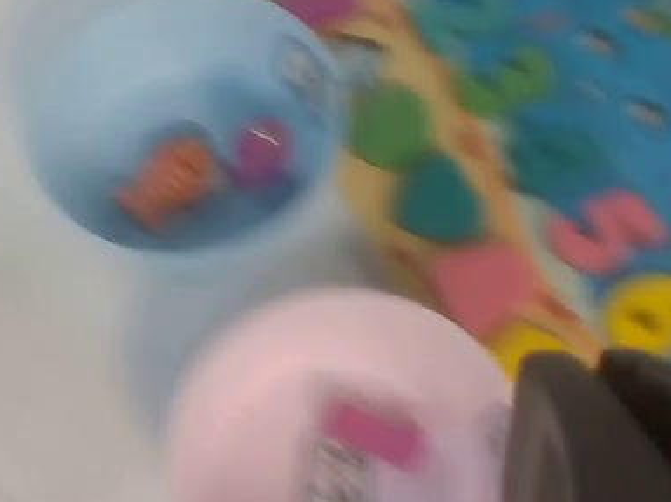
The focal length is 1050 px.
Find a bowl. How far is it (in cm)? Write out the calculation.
Pixel: (61, 93)
Edge pixels: (30, 148), (339, 86)
Apparent size = √((339 − 30)² + (148 − 86)²) = 315 px
Real size ≈ 12.6 cm
Distance from the camera = focal length × real size ÷ apparent size = 1050 × 12.6 ÷ 315 = 42.0 cm
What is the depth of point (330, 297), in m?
0.389
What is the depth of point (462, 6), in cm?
46.7
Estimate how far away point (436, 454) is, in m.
0.384
